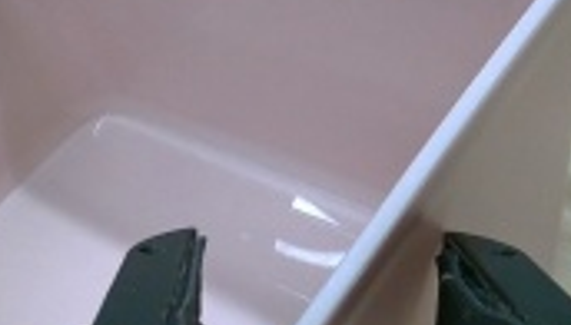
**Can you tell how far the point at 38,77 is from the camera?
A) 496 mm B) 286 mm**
B)

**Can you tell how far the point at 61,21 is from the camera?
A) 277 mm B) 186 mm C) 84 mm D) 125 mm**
A)

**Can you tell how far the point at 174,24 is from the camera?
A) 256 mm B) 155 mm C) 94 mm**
A)

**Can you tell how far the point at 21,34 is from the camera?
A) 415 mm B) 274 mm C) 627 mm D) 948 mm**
B)

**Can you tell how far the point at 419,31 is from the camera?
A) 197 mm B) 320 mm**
A)

